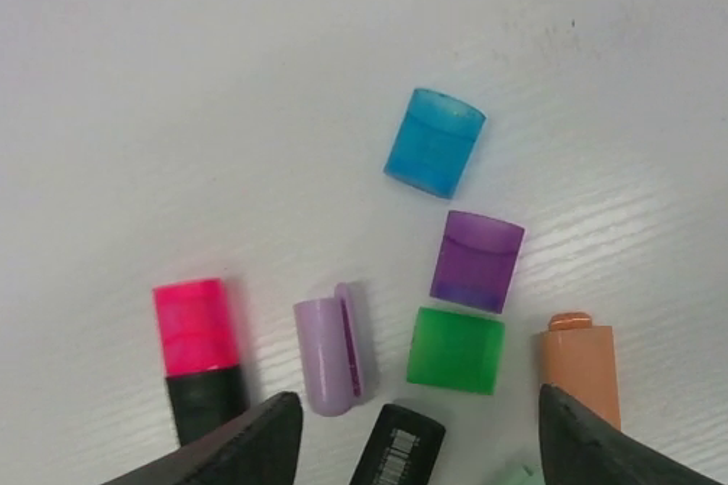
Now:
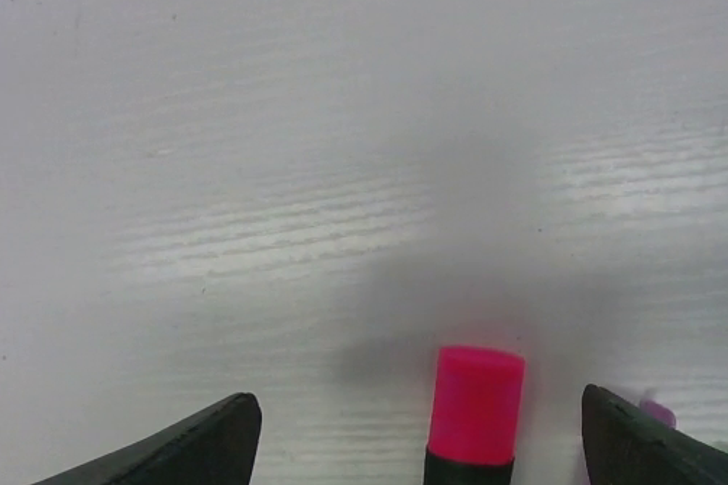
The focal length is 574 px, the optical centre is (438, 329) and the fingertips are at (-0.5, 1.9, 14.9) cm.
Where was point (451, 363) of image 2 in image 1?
[164, 300]
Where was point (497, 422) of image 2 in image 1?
[210, 332]
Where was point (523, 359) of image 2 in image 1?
[220, 279]
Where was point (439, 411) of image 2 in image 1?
[166, 341]
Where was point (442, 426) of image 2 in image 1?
[171, 352]
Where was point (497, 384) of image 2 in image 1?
[205, 305]
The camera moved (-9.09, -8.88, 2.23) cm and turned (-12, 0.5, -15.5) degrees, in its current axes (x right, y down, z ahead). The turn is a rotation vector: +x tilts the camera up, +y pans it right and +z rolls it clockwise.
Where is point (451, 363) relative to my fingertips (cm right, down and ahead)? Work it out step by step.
Same point in image 1: (164, 300)
Lens distortion: small
Corrected for the turn = (164, 300) rotated by (12, -0.5, 15.5) degrees = (180, 99)
Parallax in x = 180 - 451 = -271 px
Pixels from centre = 180 - 438 = -258 px
Depth = (focal length * move right - pixels from centre * move ahead) / parallax = (574 * (-9.09) - (-258) * 2.23) / (-271) = (-5217.66 - (-575.34)) / (-271) = -4642.32 / (-271) = 17.1 cm
Right of the camera = (x - centre x) * depth / focal length = (451 - 438) * 17.1 / 574 = 0.4 cm
Down from the camera = (y - centre y) * depth / focal length = (363 - 329) * 17.1 / 574 = 1.0 cm
Offset = (right, down, depth) - fingertips = (0.4, 1.0, 17.1) - (-0.5, 1.9, 14.9) = (0.9, -0.9, 2.2) cm
Between the fingers? no
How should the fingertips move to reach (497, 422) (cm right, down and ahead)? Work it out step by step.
Same point in image 1: (210, 332)
Lens distortion: small
Corrected for the turn = (210, 332) rotated by (12, -0.5, 15.5) degrees = (221, 147)
Parallax in x = 221 - 497 = -276 px
Pixels from centre = 221 - 438 = -217 px
Depth = (focal length * move right - pixels from centre * move ahead) / parallax = (574 * (-9.09) - (-217) * 2.23) / (-276) = (-5217.66 - (-483.91)) / (-276) = -4733.75 / (-276) = 17.2 cm
Right of the camera = (x - centre x) * depth / focal length = (497 - 438) * 17.2 / 574 = 1.8 cm
Down from the camera = (y - centre y) * depth / focal length = (422 - 329) * 17.2 / 574 = 2.8 cm
Offset = (right, down, depth) - fingertips = (1.8, 2.8, 17.2) - (-0.5, 1.9, 14.9) = (2.3, 0.9, 2.3) cm
Between the fingers? no
